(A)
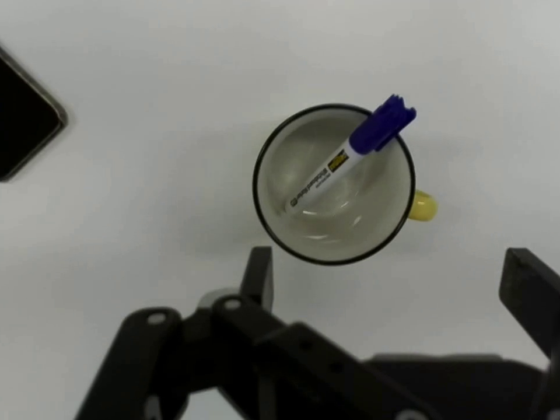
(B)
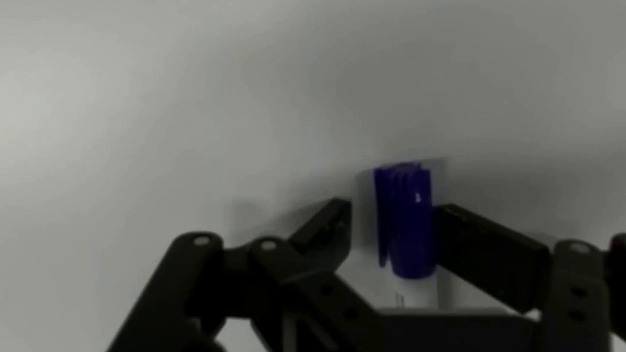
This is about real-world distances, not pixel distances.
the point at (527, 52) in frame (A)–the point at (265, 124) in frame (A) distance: 208 millimetres
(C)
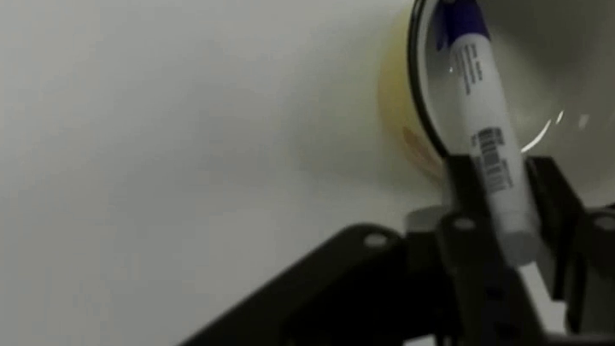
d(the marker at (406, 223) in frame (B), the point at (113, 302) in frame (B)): 123 millimetres
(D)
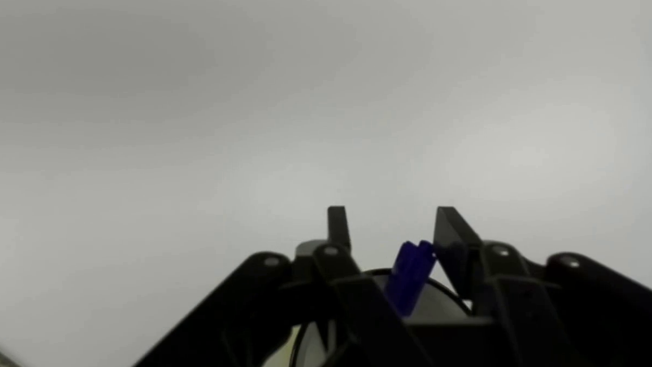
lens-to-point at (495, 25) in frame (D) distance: 361 millimetres
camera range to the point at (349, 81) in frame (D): 316 millimetres
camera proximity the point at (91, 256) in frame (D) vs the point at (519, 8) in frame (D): the point at (91, 256) in frame (D)
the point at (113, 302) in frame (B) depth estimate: 179 millimetres
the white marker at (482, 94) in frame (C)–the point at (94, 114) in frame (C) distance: 150 millimetres
